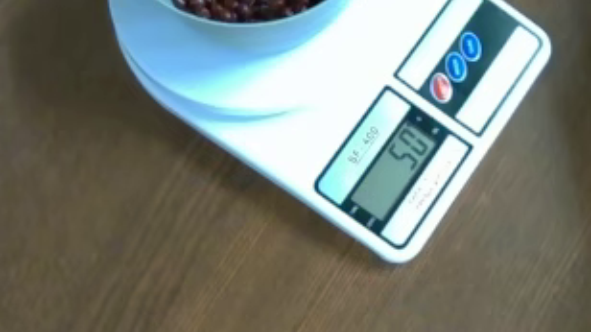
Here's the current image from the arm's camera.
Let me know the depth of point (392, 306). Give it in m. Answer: 0.313 m
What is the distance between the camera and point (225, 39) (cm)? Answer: 29.4 cm
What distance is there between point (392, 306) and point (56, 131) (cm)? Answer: 20.6 cm
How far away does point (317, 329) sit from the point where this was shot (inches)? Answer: 12.3 in
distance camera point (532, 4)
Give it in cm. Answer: 35.9 cm
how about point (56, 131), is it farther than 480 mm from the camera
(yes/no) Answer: no
